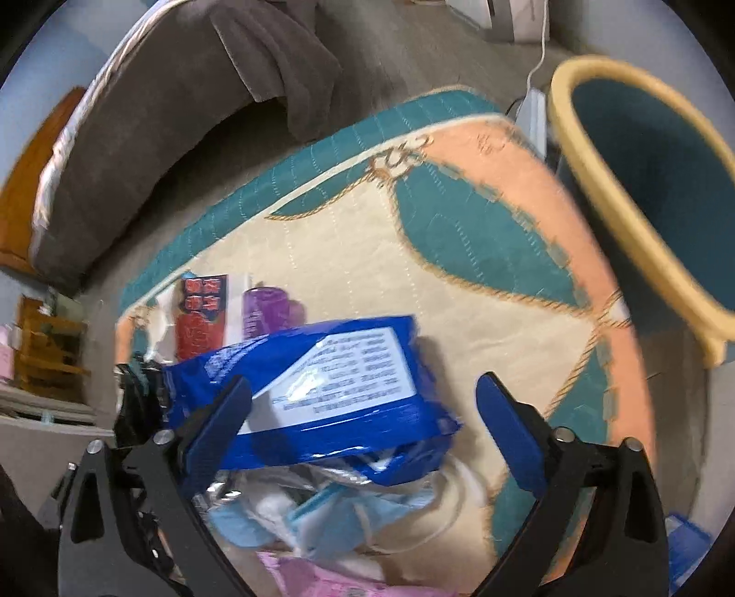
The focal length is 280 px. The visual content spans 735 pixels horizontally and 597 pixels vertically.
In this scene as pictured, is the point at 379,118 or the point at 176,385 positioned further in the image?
the point at 379,118

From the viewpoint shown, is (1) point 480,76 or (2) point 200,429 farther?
(1) point 480,76

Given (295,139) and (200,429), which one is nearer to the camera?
(200,429)

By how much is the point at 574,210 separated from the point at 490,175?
0.058 meters

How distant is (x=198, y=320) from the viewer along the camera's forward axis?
17.5 cm

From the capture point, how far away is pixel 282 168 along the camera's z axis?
0.211 m

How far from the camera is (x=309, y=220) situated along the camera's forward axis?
194mm

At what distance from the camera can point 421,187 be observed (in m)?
0.167

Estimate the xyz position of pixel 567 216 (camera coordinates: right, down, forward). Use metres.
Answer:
(0.119, -0.049, 0.128)

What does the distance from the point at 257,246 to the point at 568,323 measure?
216mm

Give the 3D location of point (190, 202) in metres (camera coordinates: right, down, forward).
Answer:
(-0.529, -0.300, 0.709)

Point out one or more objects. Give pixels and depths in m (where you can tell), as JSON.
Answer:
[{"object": "bin", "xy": [643, 193]}, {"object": "blue packet", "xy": [322, 391], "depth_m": 0.104}]

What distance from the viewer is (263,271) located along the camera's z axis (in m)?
0.202

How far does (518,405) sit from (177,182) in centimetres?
112.4

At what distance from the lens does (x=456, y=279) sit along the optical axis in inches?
5.77

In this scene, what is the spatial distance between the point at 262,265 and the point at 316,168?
8.5cm

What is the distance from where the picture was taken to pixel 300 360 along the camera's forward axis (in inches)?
4.61

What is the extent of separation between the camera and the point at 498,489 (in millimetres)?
108
